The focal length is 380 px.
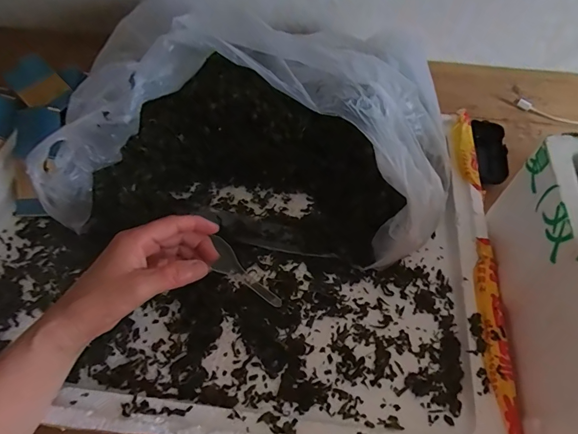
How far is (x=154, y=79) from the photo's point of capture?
393 mm

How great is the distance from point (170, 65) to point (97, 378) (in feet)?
1.030

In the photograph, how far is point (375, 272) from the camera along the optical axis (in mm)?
423

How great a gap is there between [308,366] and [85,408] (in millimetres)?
198

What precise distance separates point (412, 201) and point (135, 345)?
30.0 centimetres

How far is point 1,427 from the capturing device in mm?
278

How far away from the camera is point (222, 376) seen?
36.5 centimetres

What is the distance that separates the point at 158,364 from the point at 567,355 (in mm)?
352

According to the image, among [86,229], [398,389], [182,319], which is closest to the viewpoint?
[398,389]

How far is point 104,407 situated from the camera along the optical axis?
1.084 ft

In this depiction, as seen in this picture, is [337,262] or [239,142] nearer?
[337,262]

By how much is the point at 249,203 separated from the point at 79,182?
184mm

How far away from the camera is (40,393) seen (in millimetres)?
295

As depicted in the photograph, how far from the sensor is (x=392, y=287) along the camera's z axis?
16.23 inches

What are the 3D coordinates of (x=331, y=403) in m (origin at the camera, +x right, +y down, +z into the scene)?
(0.040, 0.175, 0.348)

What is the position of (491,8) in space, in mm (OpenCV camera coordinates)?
(326, -334, 602)

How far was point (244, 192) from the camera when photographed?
0.490 m

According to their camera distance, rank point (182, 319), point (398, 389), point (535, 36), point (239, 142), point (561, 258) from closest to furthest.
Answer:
point (561, 258)
point (398, 389)
point (182, 319)
point (239, 142)
point (535, 36)

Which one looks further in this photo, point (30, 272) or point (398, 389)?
point (30, 272)

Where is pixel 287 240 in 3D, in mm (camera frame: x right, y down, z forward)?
(-1, 28, 443)

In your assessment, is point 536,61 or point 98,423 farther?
point 536,61

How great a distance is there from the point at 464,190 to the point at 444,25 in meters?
0.335

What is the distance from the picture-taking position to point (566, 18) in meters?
0.591
